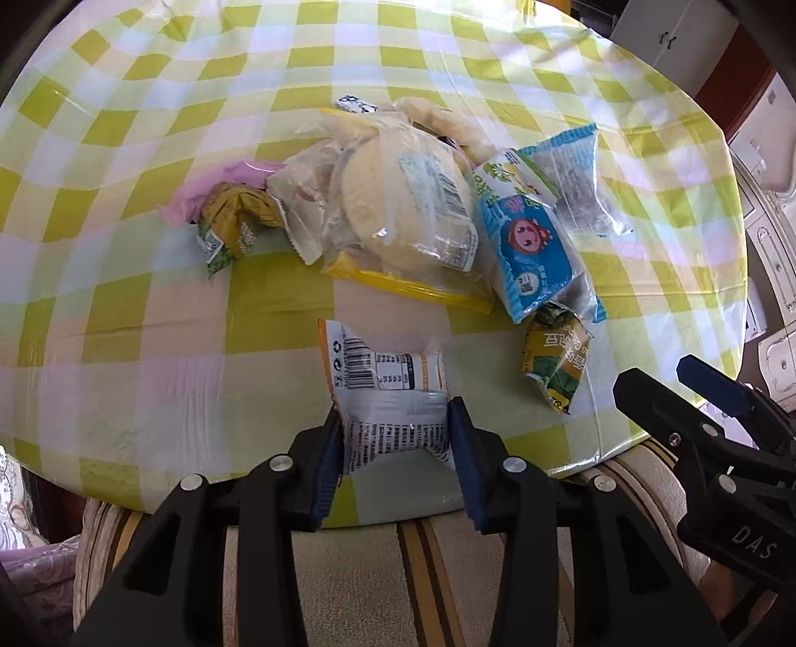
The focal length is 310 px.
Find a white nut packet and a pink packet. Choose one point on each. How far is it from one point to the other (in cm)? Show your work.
White nut packet: at (391, 398), depth ≈ 10.7 cm
Pink packet: at (183, 207), depth ≈ 12.1 cm
Difference in the image plane ≈ 14.0 cm
Depth difference = 12.1 − 10.7 = 1.4 cm
Total distance = √(difference in the image plane² + depth difference²) = √(14.0² + 1.4²) = 14.1 cm
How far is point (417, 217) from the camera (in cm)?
10.9
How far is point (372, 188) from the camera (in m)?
0.108
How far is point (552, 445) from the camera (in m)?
0.139
